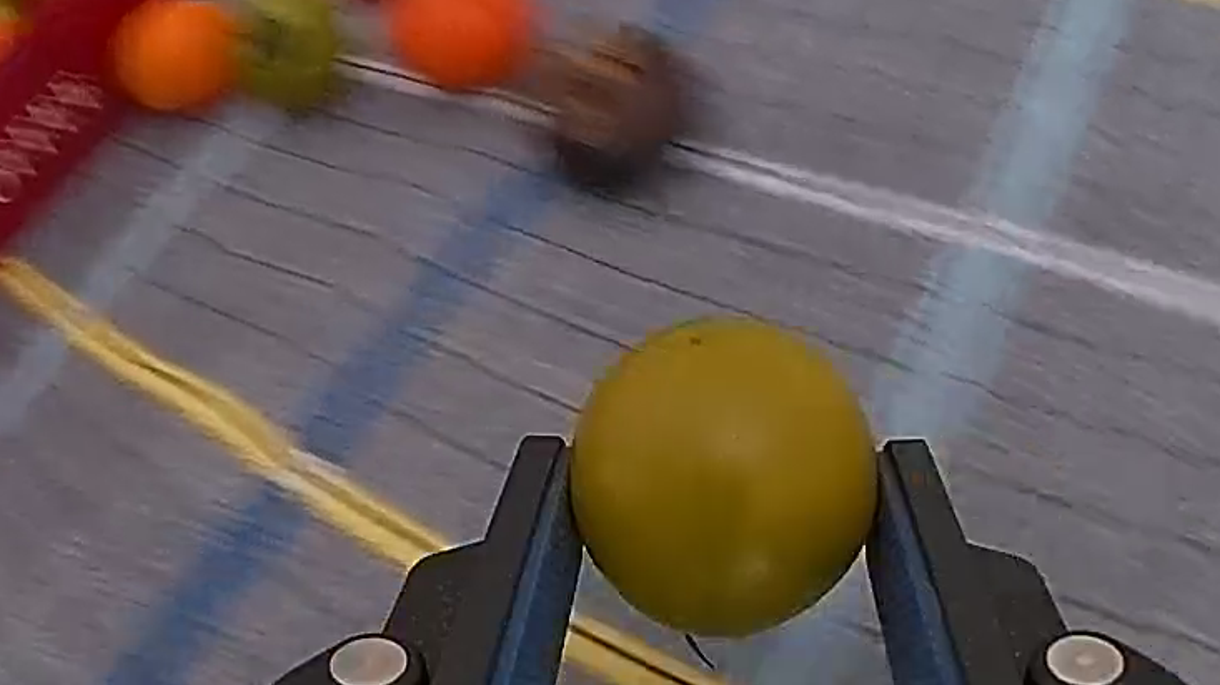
Is the dark fruit at (619, 92) narrow enough for the jaws at an opening of 0.075 meters?
Yes.

If the dark fruit at (619, 92) marks the destination, how far should the yellow-green fruit at (721, 453) travel left/right, up/down and forward/back as the camera sees it?
0.022 meters to the left; 0.049 meters up; 0.130 meters forward.

Is the yellow-green fruit at (721, 453) too wide for a parallel gripper with a 0.01 meters stroke?
Yes.

